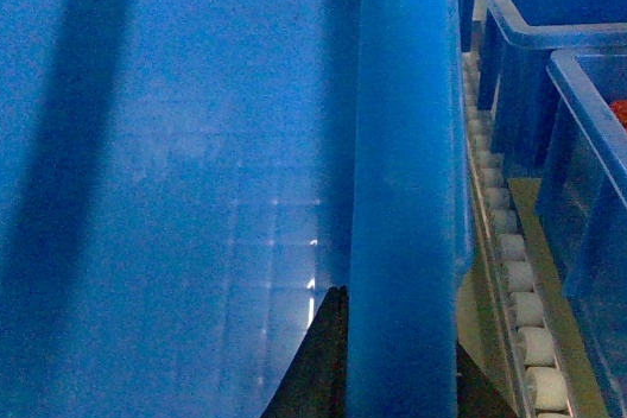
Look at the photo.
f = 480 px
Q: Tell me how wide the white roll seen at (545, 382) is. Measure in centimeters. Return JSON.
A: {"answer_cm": 2.8}
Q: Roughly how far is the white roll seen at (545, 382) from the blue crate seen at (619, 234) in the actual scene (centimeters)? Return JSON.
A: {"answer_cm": 14.1}
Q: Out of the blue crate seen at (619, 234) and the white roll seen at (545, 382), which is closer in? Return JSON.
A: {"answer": "blue crate"}
